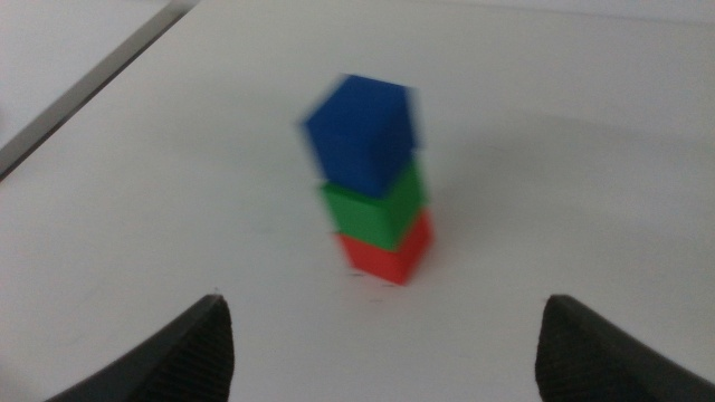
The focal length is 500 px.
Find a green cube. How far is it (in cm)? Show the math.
Position in the image: (373, 219)
Edges: (335, 223), (424, 200)
Apparent span = sqrt((424 - 335)**2 + (223 - 200)**2) = 92 px
True span ~ 6.4 cm
Depth = focal length * true span / apparent span = 500 * 6.4 / 92 = 34.8 cm
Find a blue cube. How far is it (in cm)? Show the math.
Position in the image: (359, 126)
Edges: (341, 184), (379, 82)
Apparent span = sqrt((379 - 341)**2 + (184 - 82)**2) = 109 px
True span ~ 6.8 cm
Depth = focal length * true span / apparent span = 500 * 6.8 / 109 = 31.2 cm
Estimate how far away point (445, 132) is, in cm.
48.0
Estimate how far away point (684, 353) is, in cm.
31.3
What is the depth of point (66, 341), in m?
0.44
